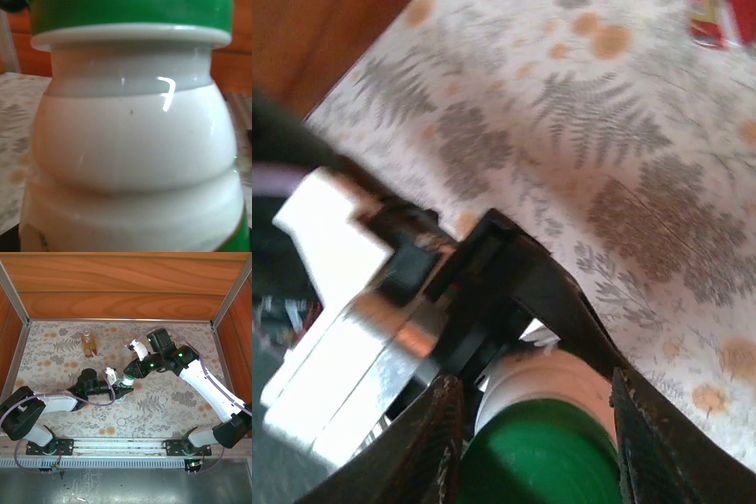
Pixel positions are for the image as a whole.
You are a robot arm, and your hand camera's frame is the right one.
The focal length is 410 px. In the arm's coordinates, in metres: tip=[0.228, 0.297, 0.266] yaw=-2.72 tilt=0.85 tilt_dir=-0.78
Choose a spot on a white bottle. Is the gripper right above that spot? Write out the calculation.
White bottle: at (554, 372)
Where the gripper would land: (544, 392)
Offset right in the picture ≈ -0.005 m, after correcting for the viewing angle (in raw pixels, the point is right of the landing spot)
Offset up in the picture ≈ 0.006 m
Picture right, in the arm's axes = (cos(yaw), sin(yaw)) = (cos(-2.72), sin(-2.72)) = (-0.912, -0.409)
Picture up, in the arm's axes = (-sin(yaw), cos(yaw)) = (0.409, -0.912)
Move = offset right × picture right + offset up × picture up = -0.005 × (-0.912, -0.409) + 0.006 × (0.409, -0.912) = (0.007, -0.003) m
New position = tip + move = (0.228, 0.297) + (0.007, -0.003) = (0.235, 0.294) m
Length of the move = √(0.007² + (-0.003)²) = 0.008 m
Lined up (within 0.02 m)? 0.008 < 0.02, so yes
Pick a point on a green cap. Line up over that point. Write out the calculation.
Green cap: at (539, 467)
Where the gripper would land: (544, 392)
Offset right in the picture ≈ 0.002 m
Offset up in the picture ≈ -0.014 m
Picture right, in the arm's axes = (cos(yaw), sin(yaw)) = (cos(-2.72), sin(-2.72)) = (-0.912, -0.409)
Picture up, in the arm's axes = (-sin(yaw), cos(yaw)) = (0.409, -0.912)
Move = offset right × picture right + offset up × picture up = 0.002 × (-0.912, -0.409) + (-0.014) × (0.409, -0.912) = (-0.008, 0.012) m
New position = tip + move = (0.228, 0.297) + (-0.008, 0.012) = (0.220, 0.309) m
Length of the move = √((-0.008)² + 0.012²) = 0.014 m
Lined up before moving (within 0.02 m)? 0.014 < 0.02, so yes
